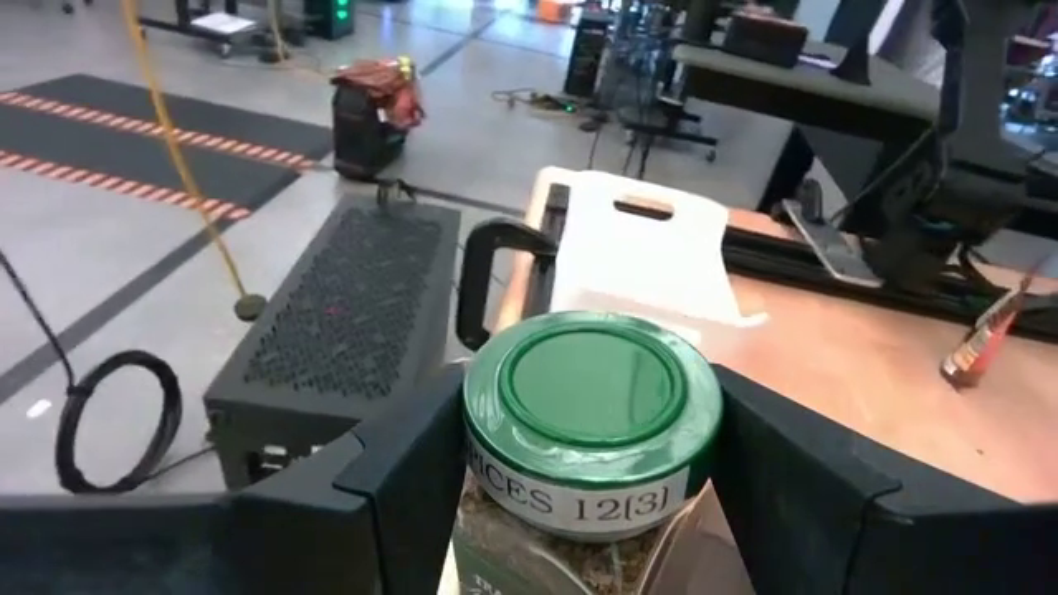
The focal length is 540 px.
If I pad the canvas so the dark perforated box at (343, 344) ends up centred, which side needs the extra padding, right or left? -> left
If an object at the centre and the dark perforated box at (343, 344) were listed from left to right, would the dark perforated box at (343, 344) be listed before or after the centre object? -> before
